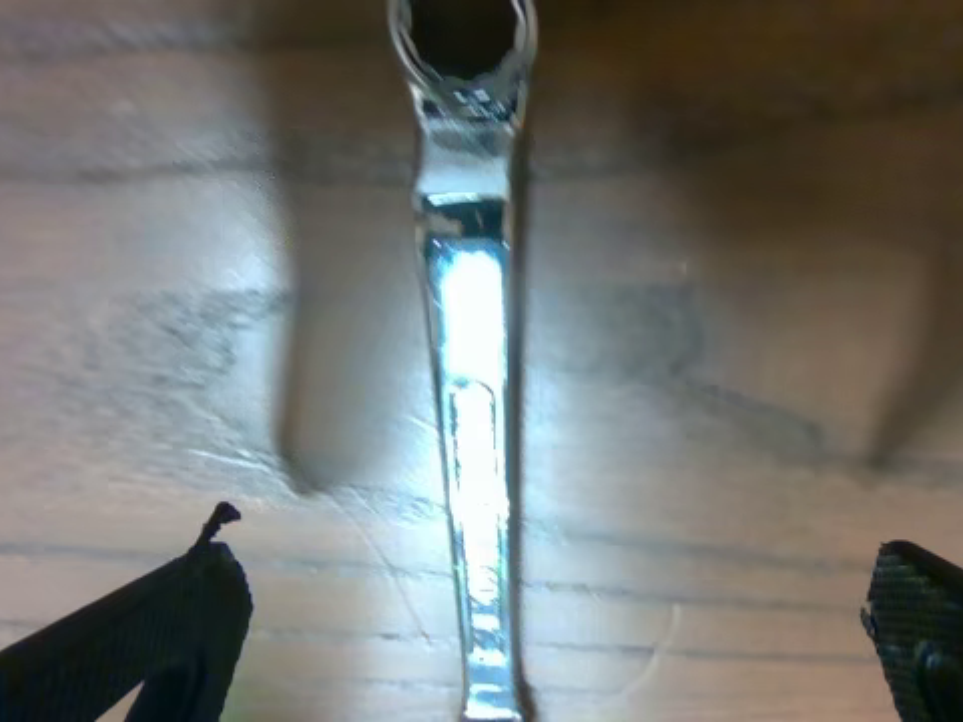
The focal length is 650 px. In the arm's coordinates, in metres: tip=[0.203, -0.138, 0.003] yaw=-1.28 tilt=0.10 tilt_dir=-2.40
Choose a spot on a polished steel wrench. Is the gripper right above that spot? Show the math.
Polished steel wrench: pixel (470, 99)
Where the gripper would land: (546, 507)
Error right in the picture: about -0.008 m
Error up in the picture: about 0.066 m
Picture right, in the arm's axes = (cos(yaw), sin(yaw)) = (cos(-1.28), sin(-1.28)) = (0.287, -0.958)
Picture up, in the arm's axes = (-sin(yaw), cos(yaw)) = (0.958, 0.287)
Move = error right * picture right + error up * picture up = -0.008 * (0.287, -0.958) + 0.066 * (0.958, 0.287) = (0.061, 0.027) m
Goal = tip + move = (0.203, -0.138) + (0.061, 0.027) = (0.264, -0.111) m
Length of the move = sqrt(0.061^2 + 0.027^2) = 0.067 m
Lined up (within 0.02 m)? 0.067 >= 0.02, so no
